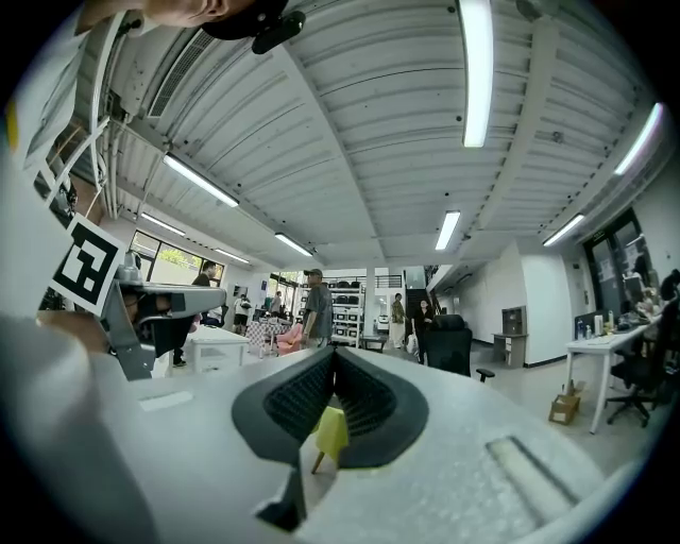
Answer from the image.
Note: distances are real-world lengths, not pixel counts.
### Say how far the spot at <288, 203> is from the spot at <237, 138>.
1.31 m.

### Which is closer: the spot at <237, 138>, the spot at <386, 210>?
The spot at <237, 138>.

### Is the spot at <395, 173> nearer to the camera than the spot at <274, 184>, or the other way round?
The spot at <395, 173>.

